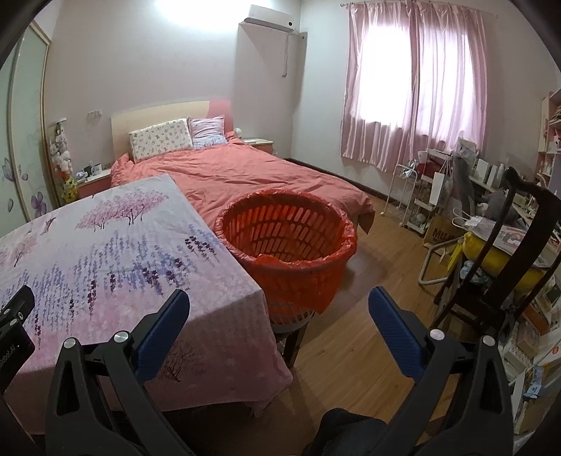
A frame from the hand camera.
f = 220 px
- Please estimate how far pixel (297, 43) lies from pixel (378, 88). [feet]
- 5.2 ft.
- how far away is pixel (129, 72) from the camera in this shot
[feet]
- 4.6 ft.
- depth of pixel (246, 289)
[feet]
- 0.8 ft.
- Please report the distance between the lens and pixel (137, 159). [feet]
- 5.5 ft.
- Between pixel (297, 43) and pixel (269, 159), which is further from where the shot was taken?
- Pixel (297, 43).
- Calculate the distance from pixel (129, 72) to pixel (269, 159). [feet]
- 6.2 ft.
